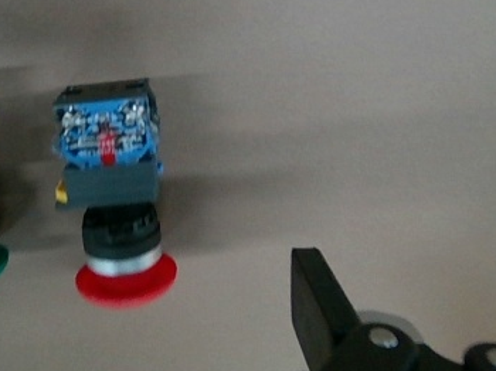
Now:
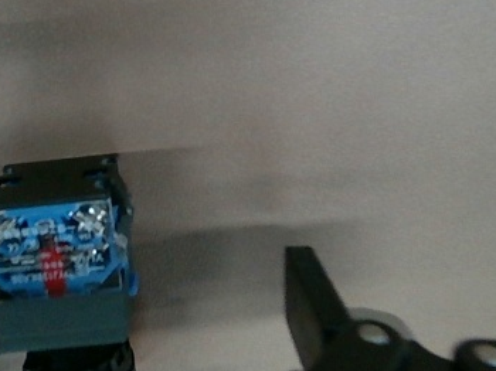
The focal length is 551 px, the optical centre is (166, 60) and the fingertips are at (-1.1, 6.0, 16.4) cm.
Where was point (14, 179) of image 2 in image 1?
[77, 91]
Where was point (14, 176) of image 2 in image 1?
[76, 89]
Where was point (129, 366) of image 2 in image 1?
[156, 226]
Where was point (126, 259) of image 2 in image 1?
[156, 147]
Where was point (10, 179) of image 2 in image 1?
[74, 91]
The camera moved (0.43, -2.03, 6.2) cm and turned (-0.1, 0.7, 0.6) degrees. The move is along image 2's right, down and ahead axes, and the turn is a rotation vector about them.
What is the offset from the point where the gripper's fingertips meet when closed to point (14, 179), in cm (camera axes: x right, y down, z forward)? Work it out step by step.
In image 1: (77, 91)
Lens distortion: small
Corrected for the turn = (77, 91) rotated by (0.1, -0.7, -0.6) degrees = (70, 91)
Shift in y = 91 - 179 = -88 px
Pixels from centre = 91 - 60 = 31 px
Depth = (focal length * move down - pixels from centre * move ahead) / shift = (551 * (-2.03) - 31 * 6.2) / (-88) = (-1118.53 - 192.2) / (-88) = -1310.73 / (-88) = 14.9 cm
Right of the camera = (x - centre x) * depth / focal length = (14 - 166) * 14.9 / 551 = -4.1 cm
Down from the camera = (y - centre y) * depth / focal length = (179 - 60) * 14.9 / 551 = 3.2 cm
From the fingertips = (right, down, depth) - fingertips = (-4.1, 3.2, 14.9) - (-1.1, 6.0, 16.4) = (-3.0, -2.8, -1.5) cm
If I closed now, would that point be between the fingertips? no
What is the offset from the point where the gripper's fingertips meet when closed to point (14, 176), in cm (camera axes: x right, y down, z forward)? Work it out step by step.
In image 1: (76, 89)
Lens distortion: small
Corrected for the turn = (76, 89) rotated by (0.1, -0.7, -0.6) degrees = (69, 89)
Shift in y = 89 - 176 = -87 px
Pixels from centre = 89 - 60 = 29 px
Depth = (focal length * move down - pixels from centre * move ahead) / shift = (551 * (-2.03) - 29 * 6.2) / (-87) = (-1118.53 - 179.8) / (-87) = -1298.33 / (-87) = 14.9 cm
Right of the camera = (x - centre x) * depth / focal length = (14 - 166) * 14.9 / 551 = -4.1 cm
Down from the camera = (y - centre y) * depth / focal length = (176 - 60) * 14.9 / 551 = 3.1 cm
From the fingertips = (right, down, depth) - fingertips = (-4.1, 3.1, 14.9) - (-1.1, 6.0, 16.4) = (-3.0, -2.9, -1.5) cm
If I closed now, would that point be between the fingertips? no
